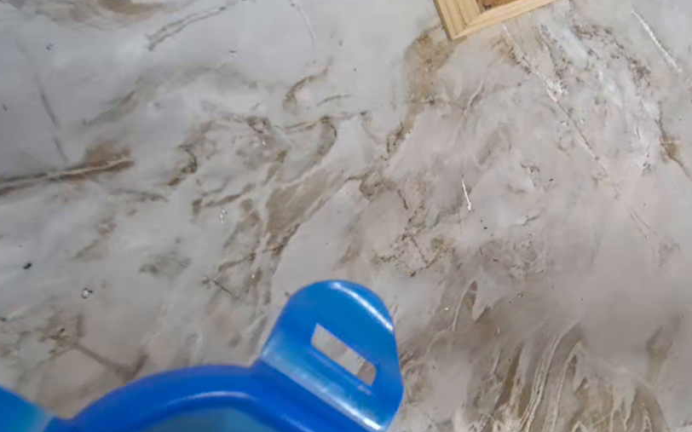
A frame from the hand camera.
Operator: If you measured from the camera, would pixel 150,319 or pixel 441,231 be closer?
Robot: Pixel 150,319
Operator: Please verify whether the lens is less than 56 centimeters from pixel 345,175. Return a boolean.
Robot: True
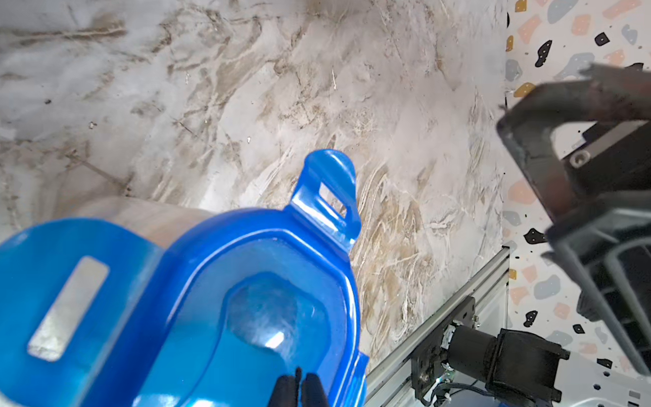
Operator: If you measured from the camera, would pixel 440,46 or pixel 39,17 be closer?
Robot: Pixel 39,17
Operator: Please verify whether the lens is less than 30 centimeters from pixel 473,382. Return a boolean.
Robot: False
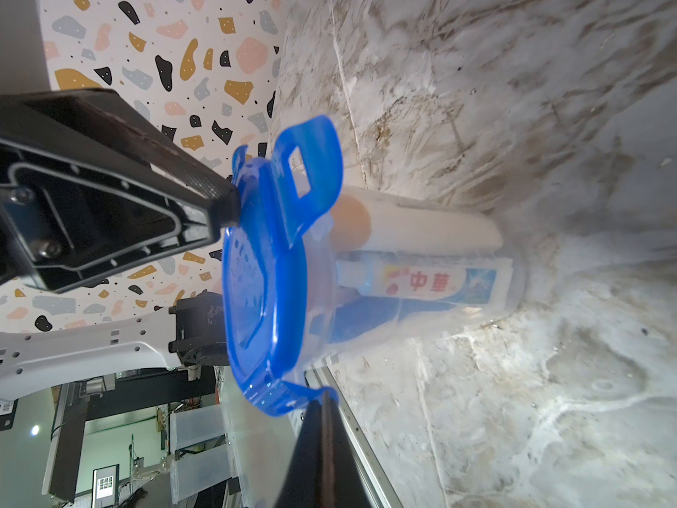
Operator: If you measured from the camera, would pixel 168,49 or pixel 243,111 be closer?
Robot: Pixel 168,49
Operator: Please verify whether the lens is less than 10 centimeters from pixel 436,348. Return a boolean.
Robot: False
